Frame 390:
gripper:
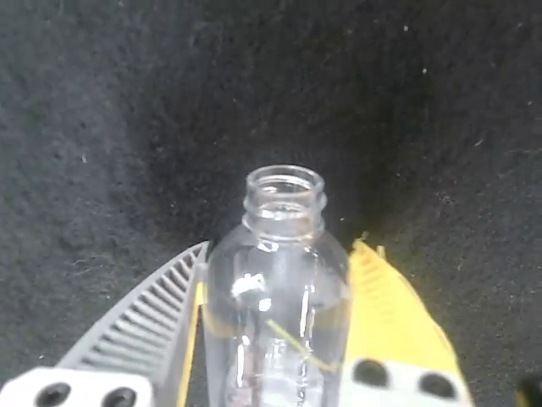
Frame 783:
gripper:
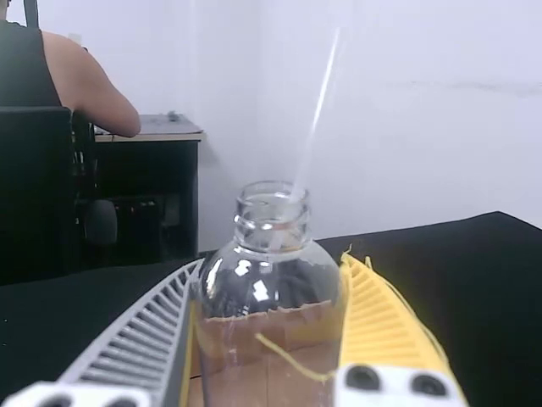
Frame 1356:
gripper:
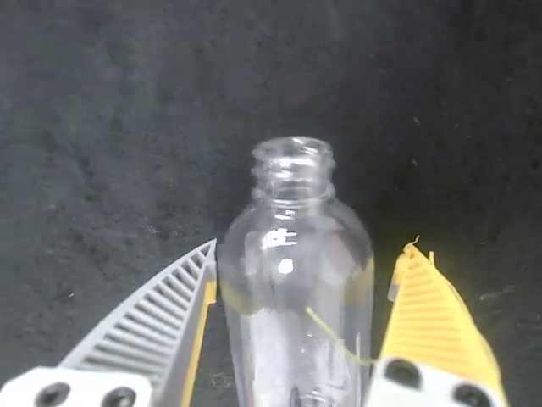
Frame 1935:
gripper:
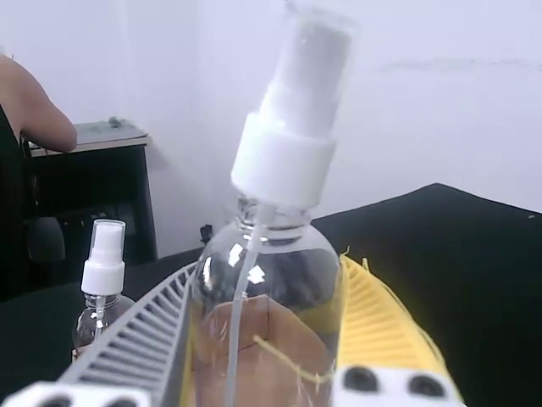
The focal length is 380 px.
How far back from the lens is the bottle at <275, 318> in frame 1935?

That's 10.1 cm.

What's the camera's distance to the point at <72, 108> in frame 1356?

11.6 cm, roughly.

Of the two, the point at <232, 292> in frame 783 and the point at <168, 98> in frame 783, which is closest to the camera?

The point at <232, 292> in frame 783, it seems.

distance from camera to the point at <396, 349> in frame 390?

Maybe 8.5 cm.

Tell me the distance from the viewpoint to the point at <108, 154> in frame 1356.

Close to 12.1 cm.

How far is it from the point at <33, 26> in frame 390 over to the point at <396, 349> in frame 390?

Estimated: 11.0 cm.

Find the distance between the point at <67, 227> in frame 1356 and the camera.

About 13.2 cm.

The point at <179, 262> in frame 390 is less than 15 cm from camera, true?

yes

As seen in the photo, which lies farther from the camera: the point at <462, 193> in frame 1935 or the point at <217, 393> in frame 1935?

the point at <462, 193> in frame 1935

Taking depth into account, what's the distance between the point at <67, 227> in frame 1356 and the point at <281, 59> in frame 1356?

roughly 9.0 cm

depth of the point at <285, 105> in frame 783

Close to 148.1 cm.

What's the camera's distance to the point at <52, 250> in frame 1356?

Approximately 13.6 cm.

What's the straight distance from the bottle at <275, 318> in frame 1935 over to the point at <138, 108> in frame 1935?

Best guess: 190.0 cm.

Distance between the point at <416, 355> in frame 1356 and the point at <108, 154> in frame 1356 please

Estimated: 10.1 cm.

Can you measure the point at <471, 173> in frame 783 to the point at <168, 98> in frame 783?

I get 153.6 cm.

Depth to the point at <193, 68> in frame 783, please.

Maybe 184.2 cm.

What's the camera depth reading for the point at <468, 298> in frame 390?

Looks like 14.0 cm.

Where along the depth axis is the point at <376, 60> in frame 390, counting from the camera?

The depth is 10.0 cm.

